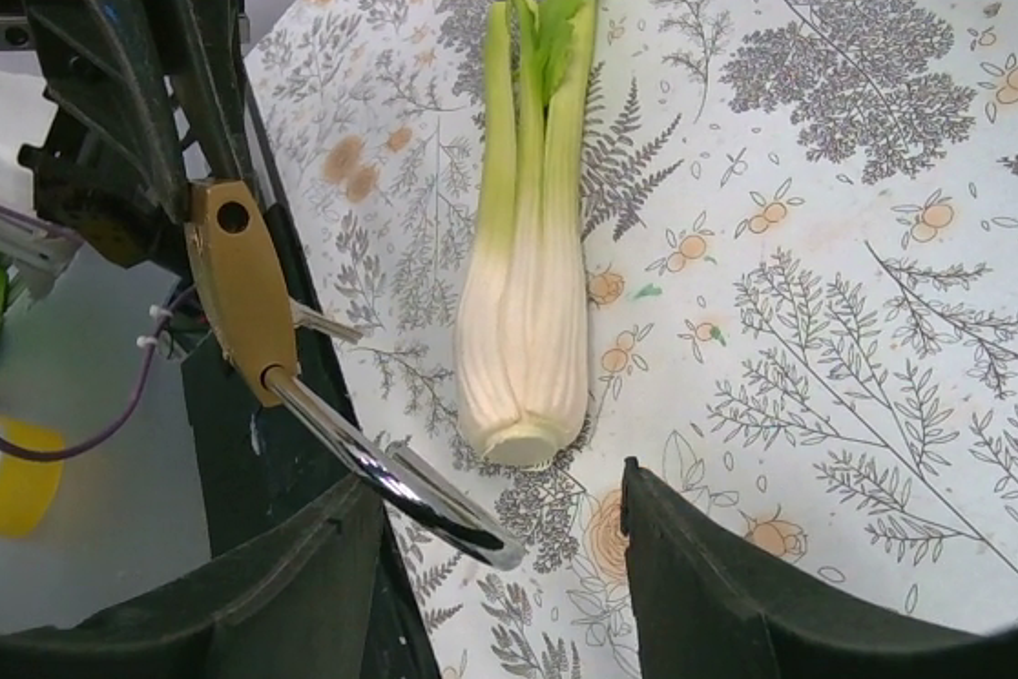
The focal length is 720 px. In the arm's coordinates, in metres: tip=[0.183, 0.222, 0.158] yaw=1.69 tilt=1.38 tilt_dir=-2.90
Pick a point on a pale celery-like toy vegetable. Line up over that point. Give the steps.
Pale celery-like toy vegetable: at (520, 331)
Going straight down, the gripper lands at: (726, 595)
Offset right in the image ≈ -0.059 m
Offset up in the image ≈ 0.109 m
Image right, in the arm's axes = (cos(yaw), sin(yaw)) = (cos(1.69), sin(1.69)) = (-0.119, 0.993)
Image up, in the arm's axes = (-sin(yaw), cos(yaw)) = (-0.993, -0.119)
Move = offset right · image right + offset up · image up = -0.059 · (-0.119, 0.993) + 0.109 · (-0.993, -0.119) = (-0.101, -0.072) m
Target = tip + move = (0.183, 0.222) + (-0.101, -0.072) = (0.082, 0.150) m
Distance to move = √((-0.101)² + (-0.072)²) = 0.124 m
Lined up before moving (within 0.02 m)? 0.124 ≥ 0.02, so no
